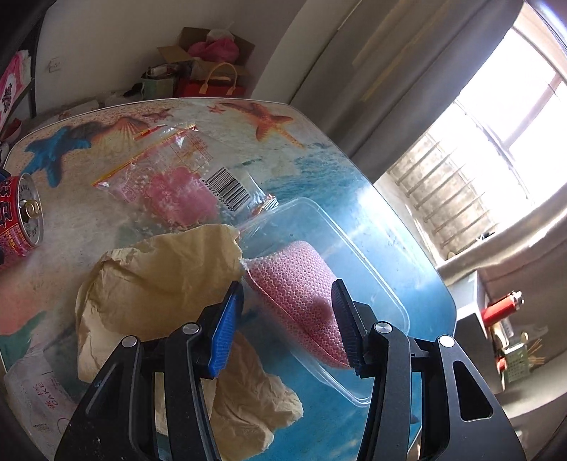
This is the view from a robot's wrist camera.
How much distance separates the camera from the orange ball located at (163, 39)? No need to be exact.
I can't tell, because I don't see any orange ball.
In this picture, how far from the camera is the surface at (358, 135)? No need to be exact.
I'd say 912 mm.
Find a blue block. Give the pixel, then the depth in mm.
I can't answer that: there isn't a blue block in the photo.
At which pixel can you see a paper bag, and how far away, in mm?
(159, 284), 122 mm
